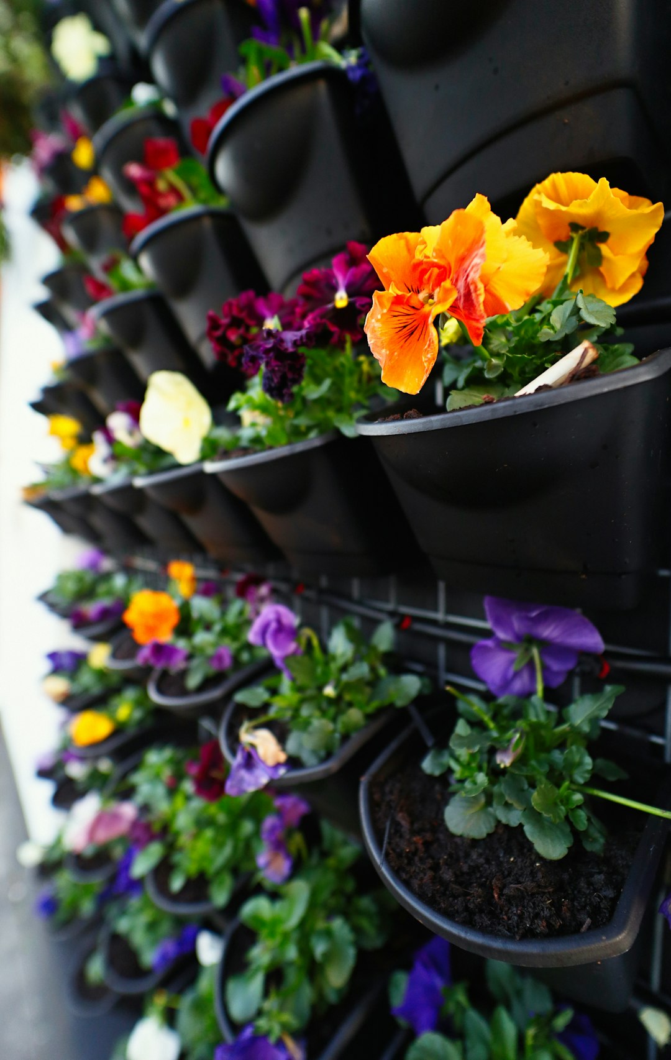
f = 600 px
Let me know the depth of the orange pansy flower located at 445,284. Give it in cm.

Approximately 21.0 centimeters.

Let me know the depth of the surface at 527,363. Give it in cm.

Approximately 23.8 centimeters.

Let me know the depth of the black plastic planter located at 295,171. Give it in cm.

Approximately 30.3 centimeters.

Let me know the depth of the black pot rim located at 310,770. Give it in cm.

Approximately 32.2 centimeters.

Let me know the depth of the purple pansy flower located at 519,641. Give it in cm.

Approximately 30.4 centimeters.

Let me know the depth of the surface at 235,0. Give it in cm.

Approximately 39.5 centimeters.

